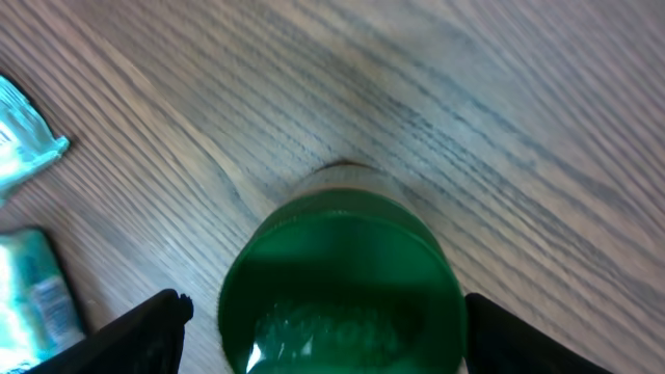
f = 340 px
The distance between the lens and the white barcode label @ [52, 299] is 17.5 cm.
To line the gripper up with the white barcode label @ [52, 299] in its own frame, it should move 14.5 cm left and 5.6 cm down.
